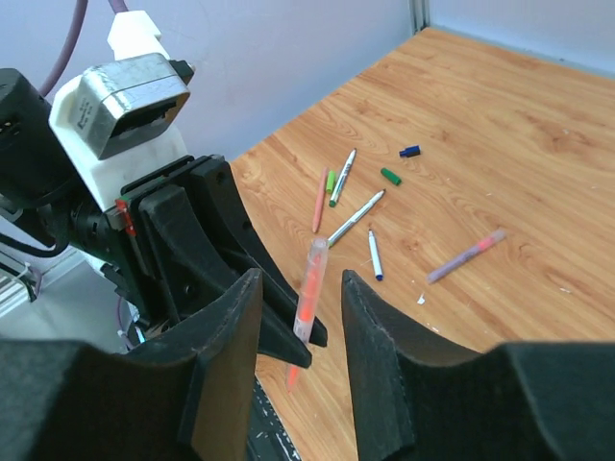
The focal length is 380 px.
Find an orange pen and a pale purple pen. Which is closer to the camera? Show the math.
Orange pen: at (317, 258), depth ≈ 17.2 cm
Pale purple pen: at (498, 235), depth ≈ 48.4 cm
Depths: 17.2 < 48.4
Closer to the camera: orange pen
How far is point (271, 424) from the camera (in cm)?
43.8
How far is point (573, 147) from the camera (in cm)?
53.6
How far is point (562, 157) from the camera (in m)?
0.53
